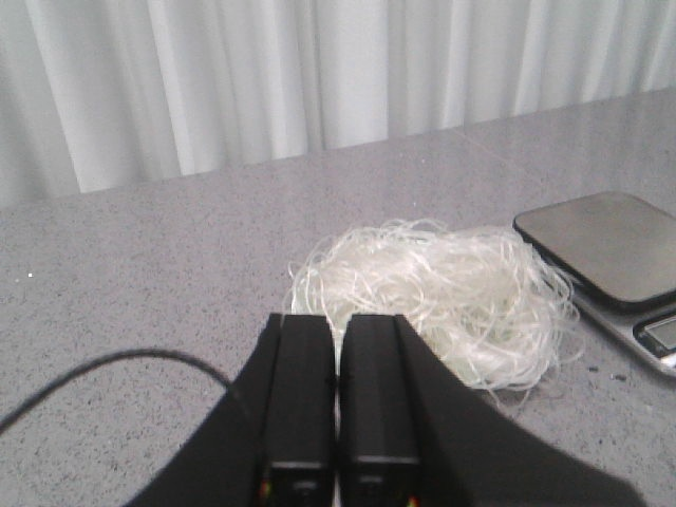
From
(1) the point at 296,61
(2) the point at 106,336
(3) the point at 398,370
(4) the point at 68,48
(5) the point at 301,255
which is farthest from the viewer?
(1) the point at 296,61

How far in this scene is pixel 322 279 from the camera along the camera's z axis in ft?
1.219

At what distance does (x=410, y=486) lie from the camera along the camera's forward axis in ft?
0.257

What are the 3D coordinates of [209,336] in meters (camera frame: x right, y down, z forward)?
(-0.105, 0.086, 0.421)

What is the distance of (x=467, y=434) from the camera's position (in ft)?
0.234

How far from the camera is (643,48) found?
88.2cm

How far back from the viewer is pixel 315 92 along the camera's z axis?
2.421 ft

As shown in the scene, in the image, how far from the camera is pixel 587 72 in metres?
0.868

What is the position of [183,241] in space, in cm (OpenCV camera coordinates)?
(-16.5, 1.2, 55.1)

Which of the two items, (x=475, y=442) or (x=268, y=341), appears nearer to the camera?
(x=475, y=442)

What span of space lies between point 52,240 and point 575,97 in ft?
2.671

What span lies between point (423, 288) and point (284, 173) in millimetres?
385

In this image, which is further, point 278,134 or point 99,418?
point 278,134

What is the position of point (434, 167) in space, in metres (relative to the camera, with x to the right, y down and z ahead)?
(0.126, -0.083, 0.684)

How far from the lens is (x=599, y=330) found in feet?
1.312

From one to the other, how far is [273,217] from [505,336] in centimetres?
31.6

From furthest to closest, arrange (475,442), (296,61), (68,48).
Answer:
1. (296,61)
2. (68,48)
3. (475,442)

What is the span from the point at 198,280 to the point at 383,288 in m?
0.214

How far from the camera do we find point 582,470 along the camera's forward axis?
0.064 metres

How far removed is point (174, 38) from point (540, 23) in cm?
52.6

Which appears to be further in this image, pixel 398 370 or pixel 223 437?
pixel 398 370

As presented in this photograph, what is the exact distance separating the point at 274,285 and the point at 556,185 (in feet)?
1.202

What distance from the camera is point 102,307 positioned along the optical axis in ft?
1.509
